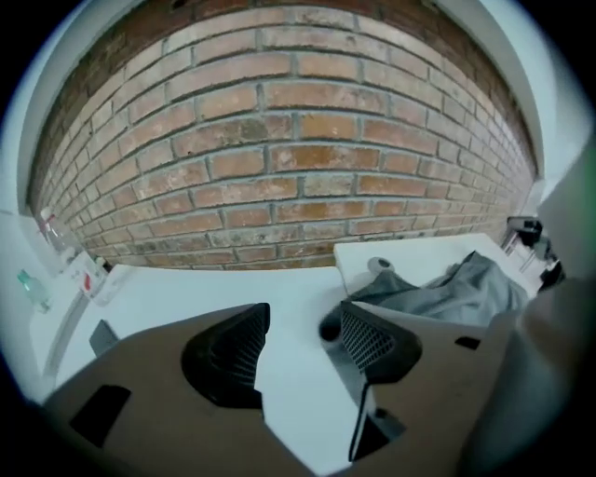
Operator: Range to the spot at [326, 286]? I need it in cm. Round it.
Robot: 28 cm.
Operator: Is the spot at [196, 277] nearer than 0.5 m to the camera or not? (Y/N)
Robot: Y.
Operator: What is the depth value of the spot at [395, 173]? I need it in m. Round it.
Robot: 0.29 m.
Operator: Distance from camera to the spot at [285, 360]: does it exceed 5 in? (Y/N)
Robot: Y.
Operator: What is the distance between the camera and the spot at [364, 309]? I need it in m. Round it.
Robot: 0.07 m.
